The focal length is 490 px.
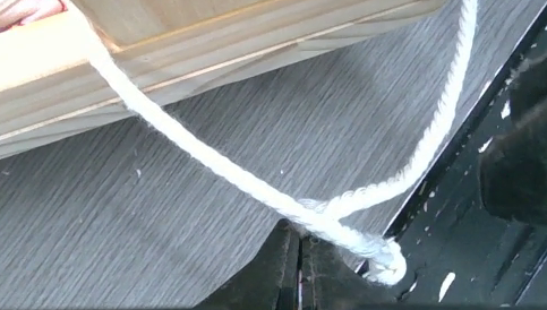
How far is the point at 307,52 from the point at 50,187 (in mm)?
165

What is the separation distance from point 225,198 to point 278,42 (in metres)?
0.113

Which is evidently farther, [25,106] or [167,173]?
[167,173]

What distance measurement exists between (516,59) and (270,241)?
0.598ft

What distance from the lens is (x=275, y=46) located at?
15.0 centimetres

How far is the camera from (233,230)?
0.239 m

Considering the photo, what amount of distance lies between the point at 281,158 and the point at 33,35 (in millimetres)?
132

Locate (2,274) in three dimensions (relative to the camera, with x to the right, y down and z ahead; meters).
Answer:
(-0.135, 0.060, 0.250)

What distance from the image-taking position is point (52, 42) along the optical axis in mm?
133

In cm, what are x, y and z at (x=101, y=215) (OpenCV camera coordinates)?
(-8.6, 3.1, 25.0)

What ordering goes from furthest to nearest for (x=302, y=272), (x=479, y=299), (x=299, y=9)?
(x=479, y=299) > (x=299, y=9) > (x=302, y=272)

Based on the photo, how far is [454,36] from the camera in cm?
24.4

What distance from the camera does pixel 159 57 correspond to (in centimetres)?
13.8

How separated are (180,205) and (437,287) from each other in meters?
0.130

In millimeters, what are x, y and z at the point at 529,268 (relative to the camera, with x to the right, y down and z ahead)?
(118, 53, 216)

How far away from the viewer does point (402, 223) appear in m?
0.229

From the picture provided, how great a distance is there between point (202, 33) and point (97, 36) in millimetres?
26

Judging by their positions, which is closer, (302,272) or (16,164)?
(302,272)

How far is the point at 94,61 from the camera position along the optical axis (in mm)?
126

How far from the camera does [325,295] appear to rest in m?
0.085

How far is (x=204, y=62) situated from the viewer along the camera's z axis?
14.8 cm

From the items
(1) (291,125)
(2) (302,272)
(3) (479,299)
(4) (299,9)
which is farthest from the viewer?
(1) (291,125)

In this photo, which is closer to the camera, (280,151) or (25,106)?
(25,106)
